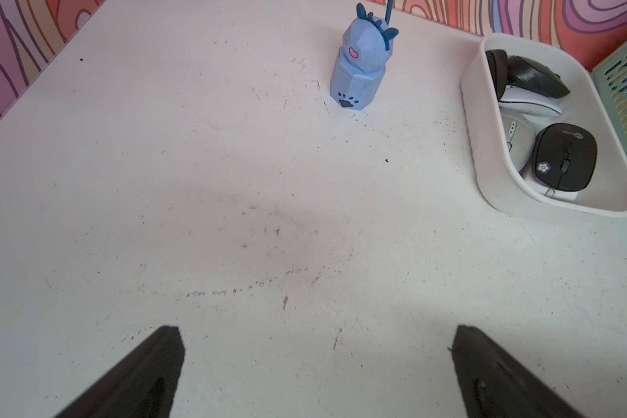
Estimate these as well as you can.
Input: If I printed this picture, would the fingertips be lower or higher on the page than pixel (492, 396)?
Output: higher
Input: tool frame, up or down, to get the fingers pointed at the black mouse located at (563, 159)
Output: down
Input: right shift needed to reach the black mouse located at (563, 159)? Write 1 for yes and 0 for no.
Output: 1
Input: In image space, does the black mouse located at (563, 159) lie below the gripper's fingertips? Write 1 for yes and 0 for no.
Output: 0
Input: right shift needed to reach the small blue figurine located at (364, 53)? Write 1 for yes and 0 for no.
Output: 1
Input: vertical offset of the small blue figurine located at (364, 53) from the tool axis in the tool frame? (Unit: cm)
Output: 6.1 centimeters up
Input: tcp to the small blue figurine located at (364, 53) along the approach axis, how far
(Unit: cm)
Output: 27.9 centimeters
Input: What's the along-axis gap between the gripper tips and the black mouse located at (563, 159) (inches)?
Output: 9.8 inches
